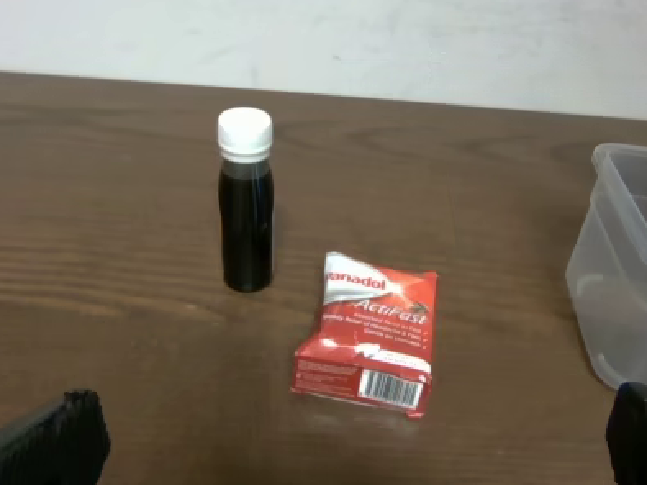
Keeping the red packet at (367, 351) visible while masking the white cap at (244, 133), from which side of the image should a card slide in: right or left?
left
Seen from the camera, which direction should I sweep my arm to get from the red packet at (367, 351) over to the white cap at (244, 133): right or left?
left
